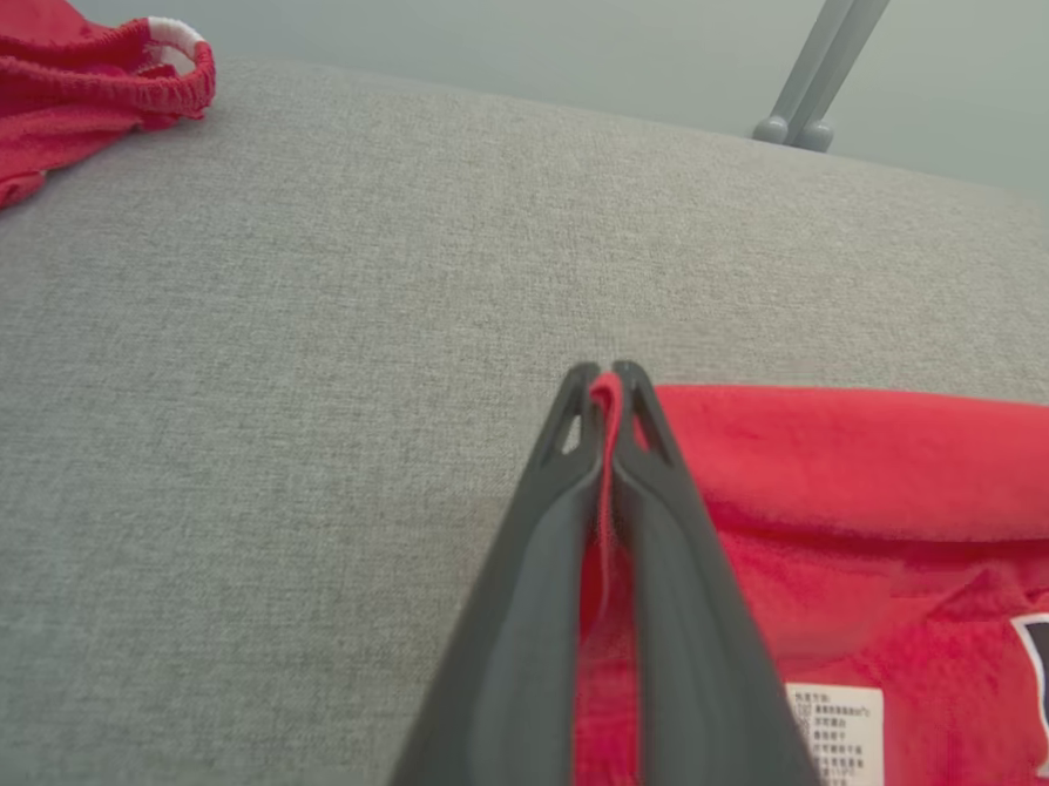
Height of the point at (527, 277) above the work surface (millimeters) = 0
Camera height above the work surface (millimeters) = 155
